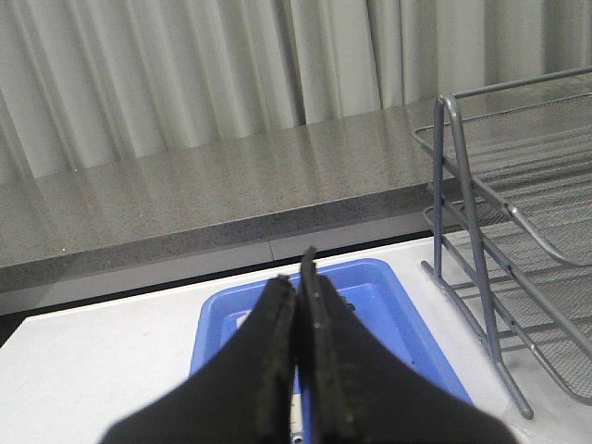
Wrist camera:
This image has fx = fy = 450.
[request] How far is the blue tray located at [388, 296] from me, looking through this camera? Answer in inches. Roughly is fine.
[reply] 23 inches
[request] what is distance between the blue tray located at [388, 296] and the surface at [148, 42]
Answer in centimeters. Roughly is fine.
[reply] 90 centimeters
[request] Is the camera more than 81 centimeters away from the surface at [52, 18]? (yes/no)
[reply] Yes
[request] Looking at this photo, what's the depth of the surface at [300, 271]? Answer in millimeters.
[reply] 123 millimeters
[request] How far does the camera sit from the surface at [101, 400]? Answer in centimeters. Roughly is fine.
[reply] 53 centimeters
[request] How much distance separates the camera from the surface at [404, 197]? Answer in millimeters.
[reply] 702 millimeters
